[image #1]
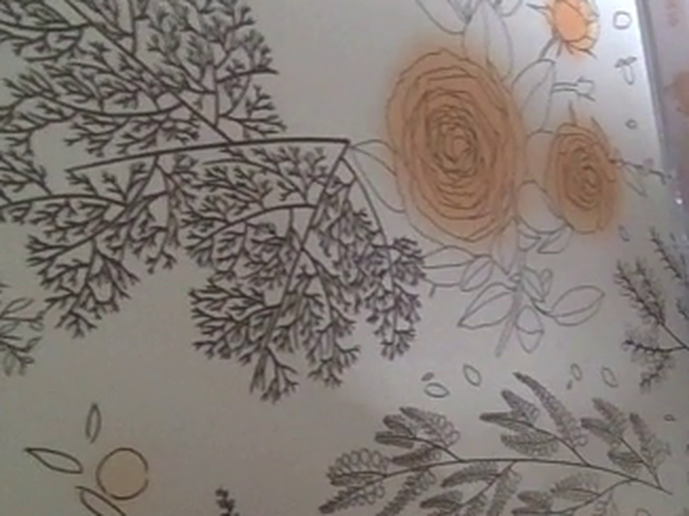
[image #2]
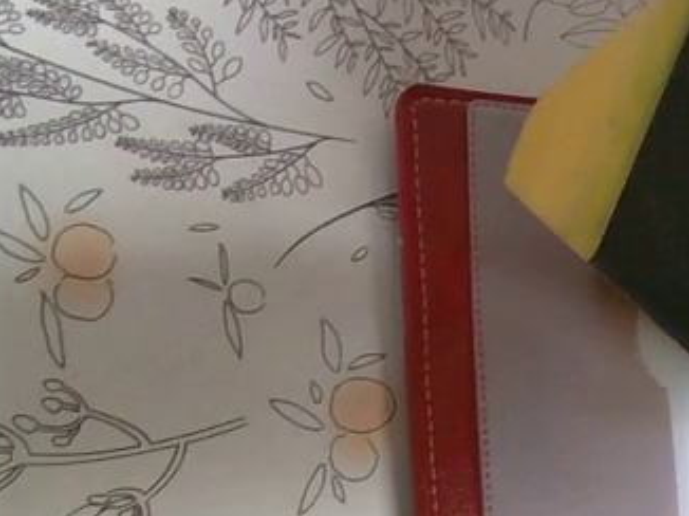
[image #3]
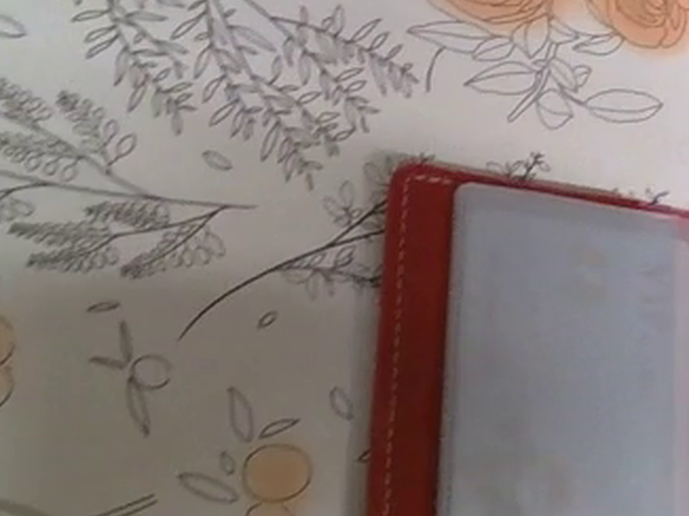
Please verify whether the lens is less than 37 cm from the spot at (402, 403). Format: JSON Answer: {"value": true}
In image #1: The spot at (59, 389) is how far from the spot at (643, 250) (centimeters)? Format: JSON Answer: {"value_cm": 14.8}
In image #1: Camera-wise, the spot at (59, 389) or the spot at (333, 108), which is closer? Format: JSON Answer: {"value": "spot at (59, 389)"}
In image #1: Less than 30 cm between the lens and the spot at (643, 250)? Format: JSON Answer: {"value": true}
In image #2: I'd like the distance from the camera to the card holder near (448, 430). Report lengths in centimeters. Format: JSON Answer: {"value_cm": 15.7}
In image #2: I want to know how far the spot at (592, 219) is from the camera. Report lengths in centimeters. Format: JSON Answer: {"value_cm": 9.0}
